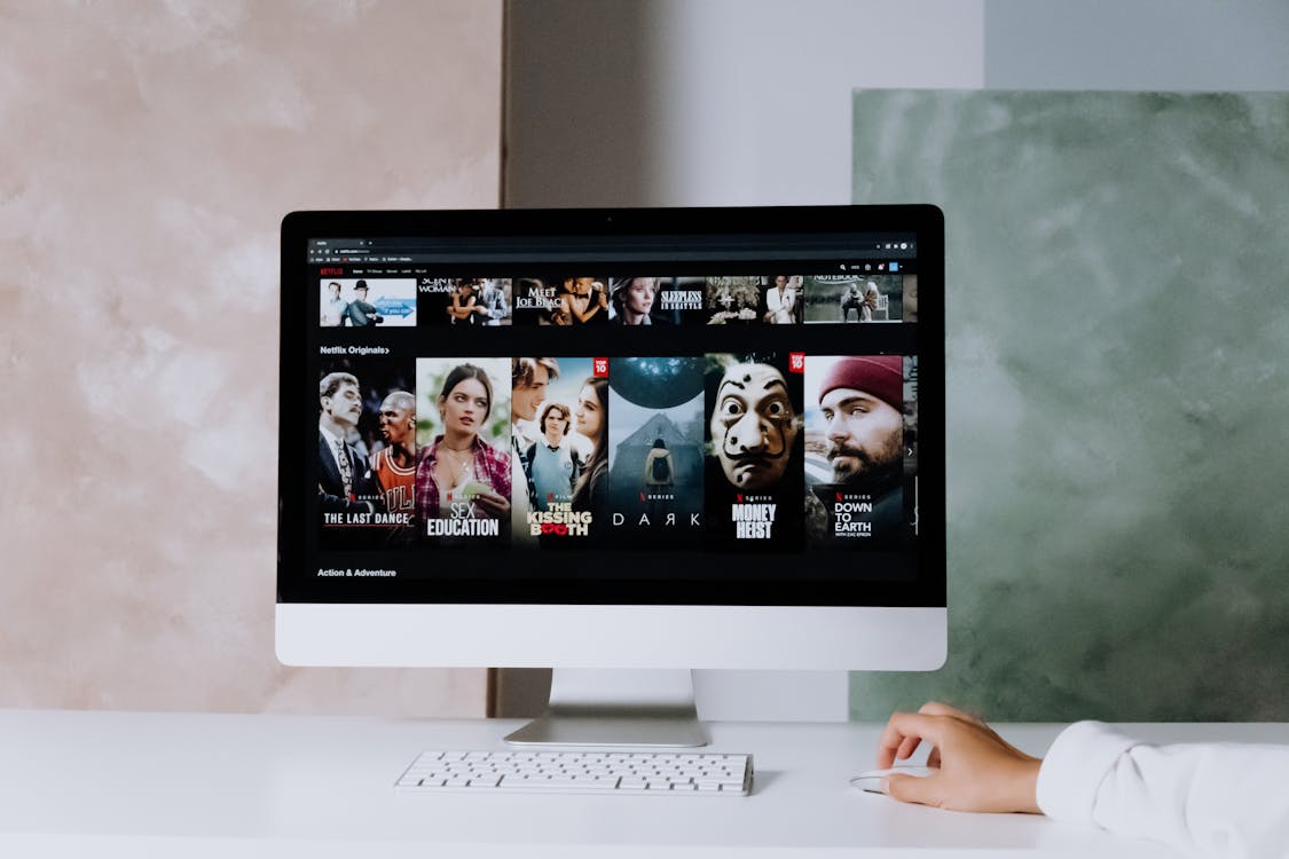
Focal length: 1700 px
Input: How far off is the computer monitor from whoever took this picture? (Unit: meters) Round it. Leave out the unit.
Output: 1.6
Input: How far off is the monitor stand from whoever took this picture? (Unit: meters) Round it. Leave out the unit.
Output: 1.6
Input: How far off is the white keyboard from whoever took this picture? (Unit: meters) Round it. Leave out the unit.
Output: 1.4
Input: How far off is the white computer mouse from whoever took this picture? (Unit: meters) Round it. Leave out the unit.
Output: 1.4
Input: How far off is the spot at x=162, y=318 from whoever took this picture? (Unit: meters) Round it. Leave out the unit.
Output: 1.9
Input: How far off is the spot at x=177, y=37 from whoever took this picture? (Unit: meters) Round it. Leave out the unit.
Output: 1.9
